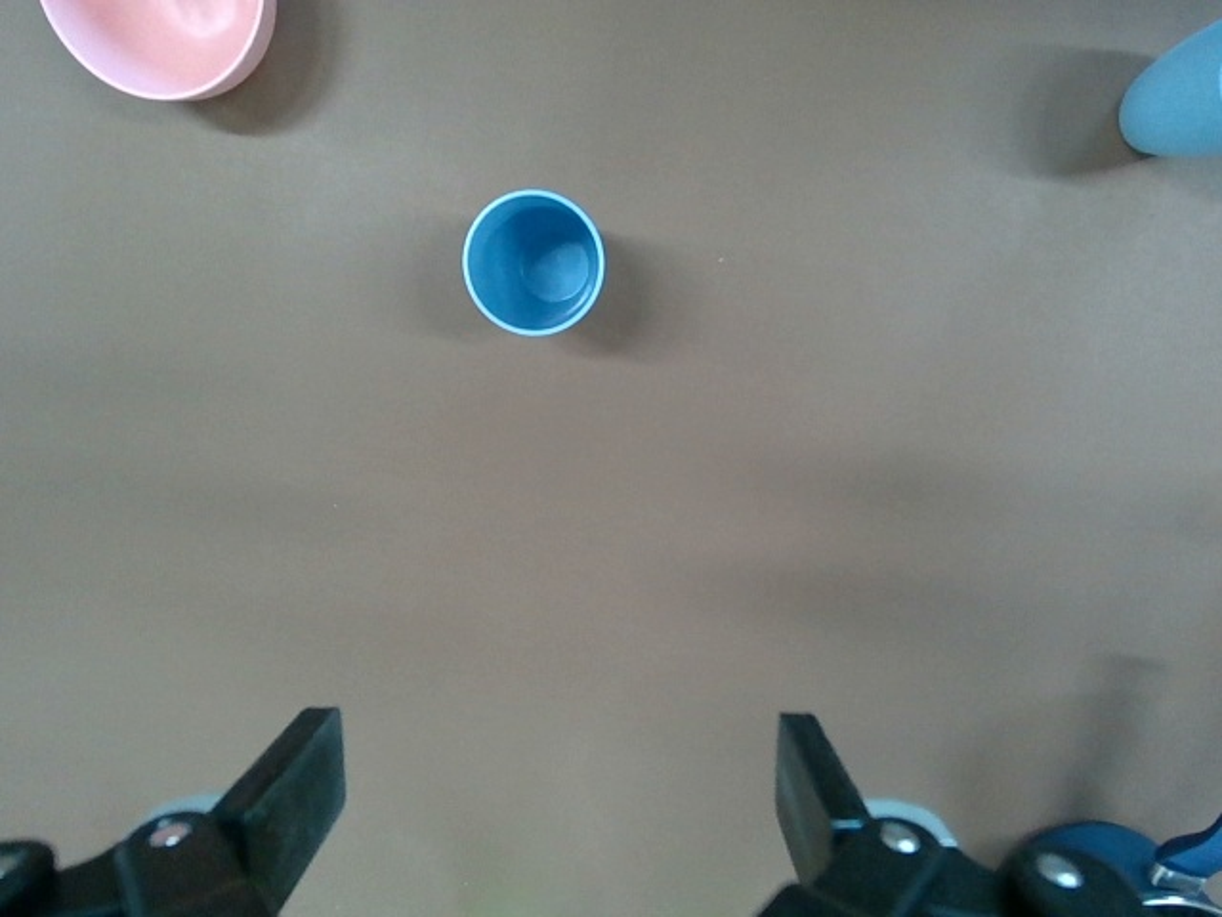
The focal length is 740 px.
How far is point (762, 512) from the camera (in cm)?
55.2
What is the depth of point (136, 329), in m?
0.532
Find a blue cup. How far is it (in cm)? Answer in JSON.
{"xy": [1173, 104], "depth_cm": 42.5}
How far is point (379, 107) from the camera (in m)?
0.490
